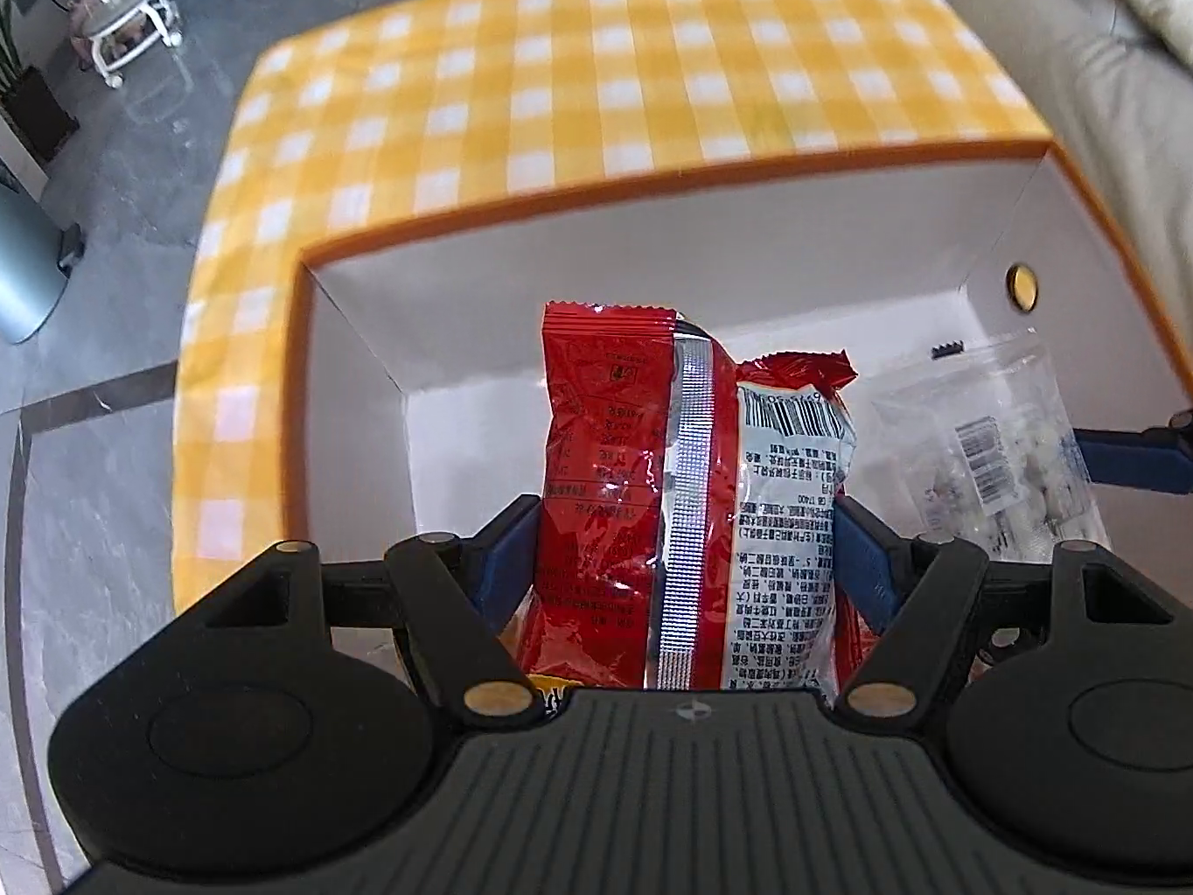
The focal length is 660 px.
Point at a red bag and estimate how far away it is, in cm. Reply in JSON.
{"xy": [691, 482], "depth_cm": 13.3}
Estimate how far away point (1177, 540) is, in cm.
19.6
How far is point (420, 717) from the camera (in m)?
0.05
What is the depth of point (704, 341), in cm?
15.2
